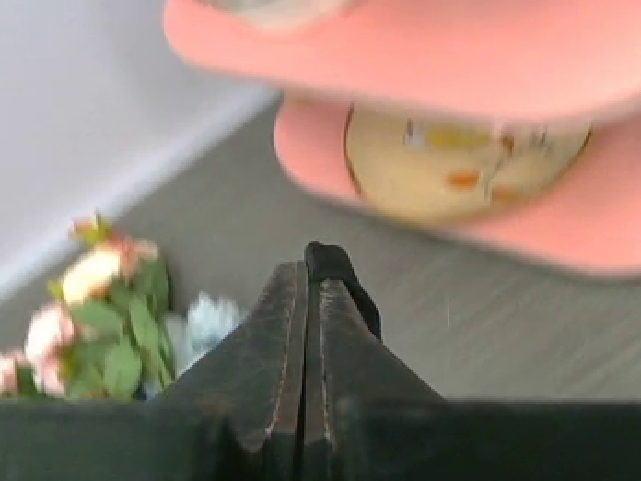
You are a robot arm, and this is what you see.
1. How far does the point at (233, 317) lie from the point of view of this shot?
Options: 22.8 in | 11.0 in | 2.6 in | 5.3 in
22.8 in
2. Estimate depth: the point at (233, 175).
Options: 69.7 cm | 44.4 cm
69.7 cm
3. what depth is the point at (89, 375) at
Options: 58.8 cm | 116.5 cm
58.8 cm
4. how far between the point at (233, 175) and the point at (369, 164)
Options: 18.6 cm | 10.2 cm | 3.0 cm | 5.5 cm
18.6 cm
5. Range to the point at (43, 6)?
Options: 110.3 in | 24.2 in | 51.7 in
24.2 in
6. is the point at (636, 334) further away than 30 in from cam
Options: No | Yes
No
